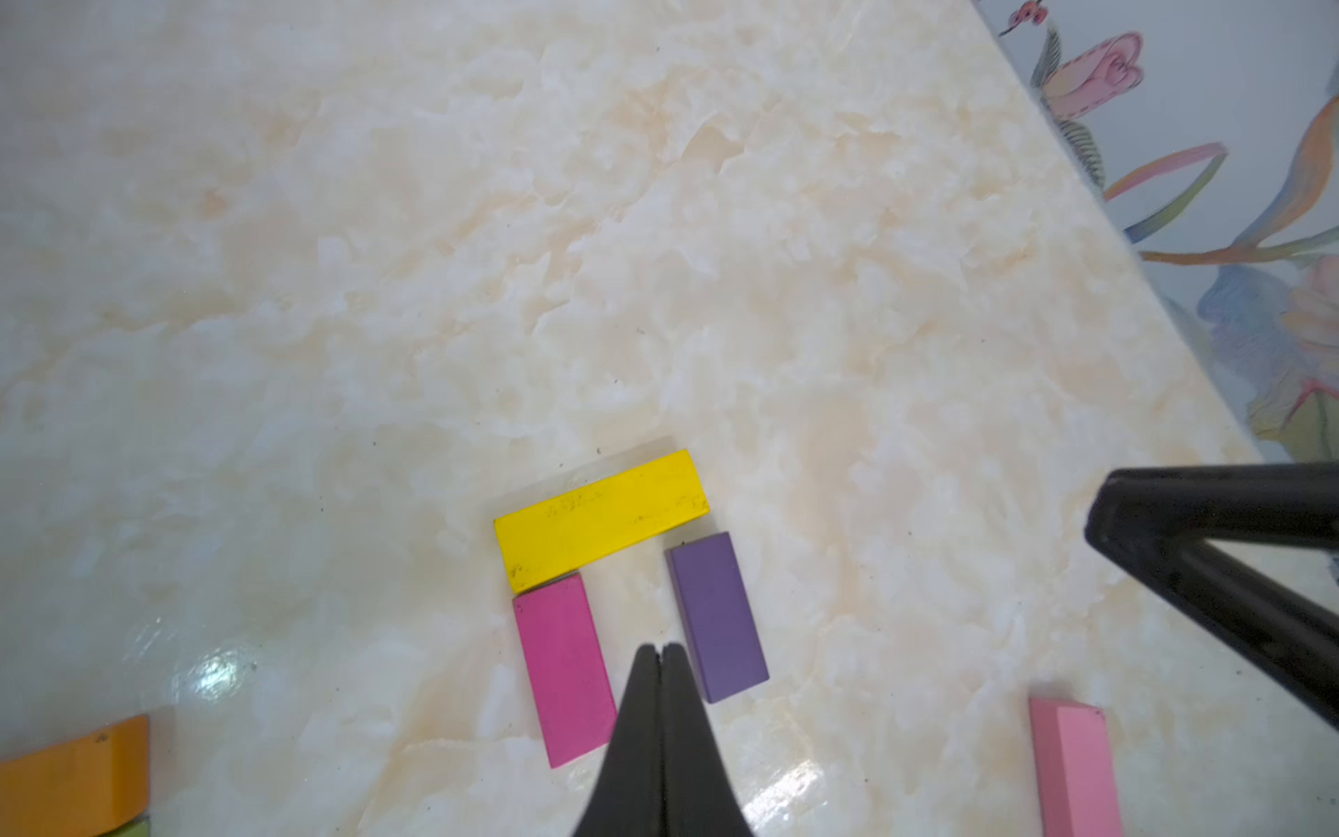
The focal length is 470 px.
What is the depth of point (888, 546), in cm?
24.4
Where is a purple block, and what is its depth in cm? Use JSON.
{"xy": [704, 568], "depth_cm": 20.6}
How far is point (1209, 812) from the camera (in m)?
0.244
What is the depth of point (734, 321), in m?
0.259
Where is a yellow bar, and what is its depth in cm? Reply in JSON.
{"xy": [579, 527], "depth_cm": 19.8}
